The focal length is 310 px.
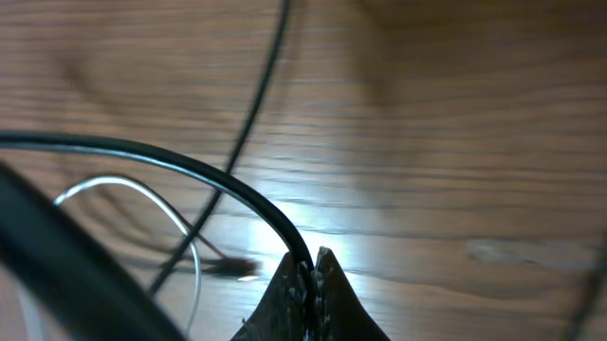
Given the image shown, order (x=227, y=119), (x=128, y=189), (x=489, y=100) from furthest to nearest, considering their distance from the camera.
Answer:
(x=128, y=189) → (x=227, y=119) → (x=489, y=100)

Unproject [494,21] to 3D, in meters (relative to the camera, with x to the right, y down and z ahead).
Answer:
(0.085, -0.065, 0.134)

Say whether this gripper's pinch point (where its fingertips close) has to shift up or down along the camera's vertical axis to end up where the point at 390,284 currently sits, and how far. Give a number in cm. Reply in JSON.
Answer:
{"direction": "down", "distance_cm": 3.4}

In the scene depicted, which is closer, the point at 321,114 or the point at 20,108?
the point at 321,114

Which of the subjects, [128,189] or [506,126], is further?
[128,189]

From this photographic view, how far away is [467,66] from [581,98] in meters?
0.052

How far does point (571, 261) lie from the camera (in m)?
0.161

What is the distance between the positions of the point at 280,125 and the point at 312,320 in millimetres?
114

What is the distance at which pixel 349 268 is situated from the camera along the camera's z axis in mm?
184

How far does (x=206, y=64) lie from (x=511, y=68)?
0.147 metres

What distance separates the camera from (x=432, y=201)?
0.163 metres

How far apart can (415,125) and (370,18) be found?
55mm

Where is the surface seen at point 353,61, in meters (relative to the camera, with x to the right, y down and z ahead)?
(0.025, -0.052, 0.148)

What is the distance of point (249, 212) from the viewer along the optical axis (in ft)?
0.600

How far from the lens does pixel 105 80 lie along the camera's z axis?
0.172 metres

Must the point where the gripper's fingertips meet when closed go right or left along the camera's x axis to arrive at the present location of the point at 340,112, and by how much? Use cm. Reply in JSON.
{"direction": "right", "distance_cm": 2.0}

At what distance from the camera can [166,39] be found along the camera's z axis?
15.9 cm

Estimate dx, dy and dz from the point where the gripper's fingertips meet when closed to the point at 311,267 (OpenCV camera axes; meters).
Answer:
(0.003, -0.009, -0.014)

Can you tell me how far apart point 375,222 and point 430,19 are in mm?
105

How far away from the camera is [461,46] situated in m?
0.139

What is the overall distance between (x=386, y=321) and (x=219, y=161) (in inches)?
5.60

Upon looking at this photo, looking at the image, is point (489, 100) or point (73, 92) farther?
point (73, 92)

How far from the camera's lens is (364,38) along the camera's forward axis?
144 millimetres

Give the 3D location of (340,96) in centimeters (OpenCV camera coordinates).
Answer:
(2.0, -3.7, 15.4)

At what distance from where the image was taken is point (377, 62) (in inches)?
5.78

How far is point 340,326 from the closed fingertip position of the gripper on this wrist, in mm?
40

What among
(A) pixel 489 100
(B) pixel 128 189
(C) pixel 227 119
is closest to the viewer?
(A) pixel 489 100
